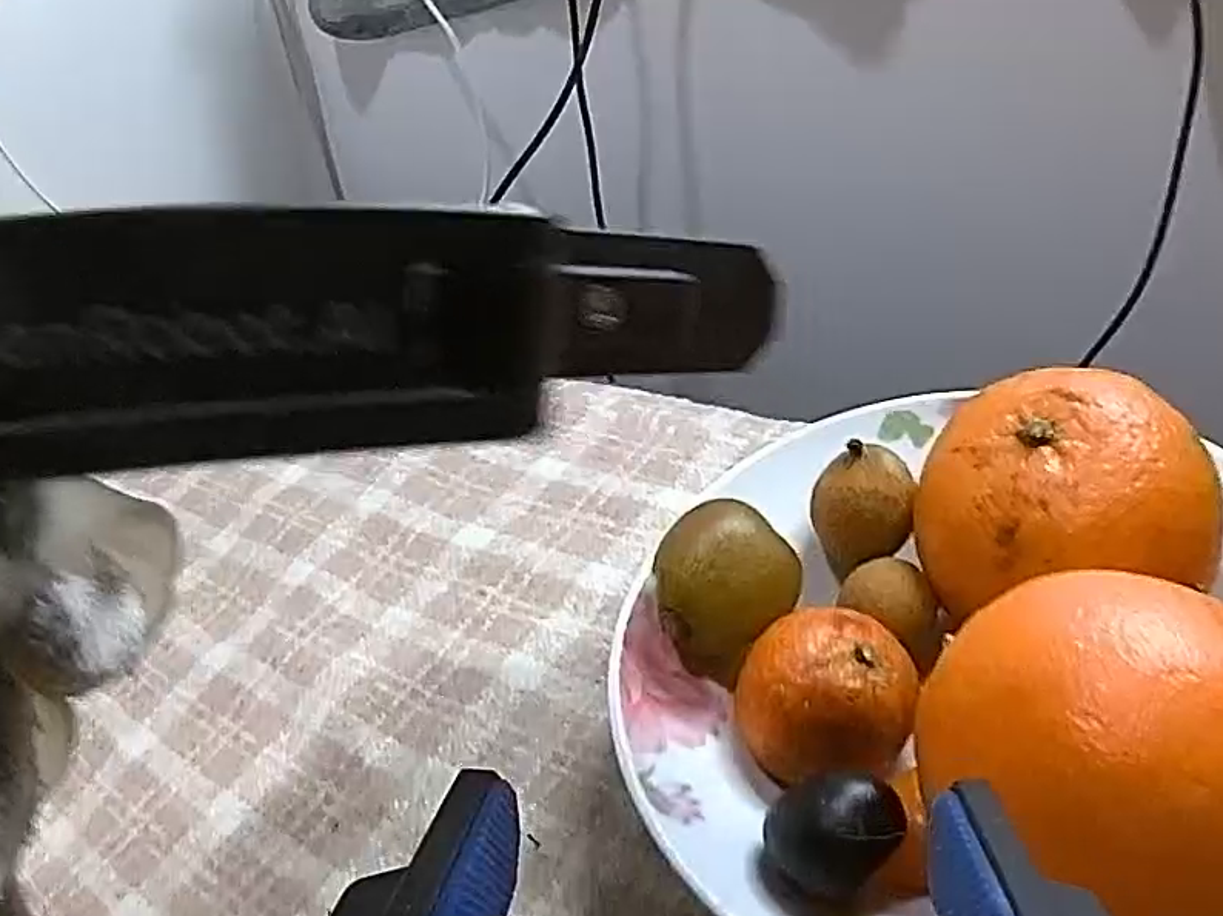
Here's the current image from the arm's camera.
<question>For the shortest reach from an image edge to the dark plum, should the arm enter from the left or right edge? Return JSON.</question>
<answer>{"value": "right"}</answer>
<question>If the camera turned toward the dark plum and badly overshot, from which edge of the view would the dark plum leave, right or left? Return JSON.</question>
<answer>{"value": "left"}</answer>
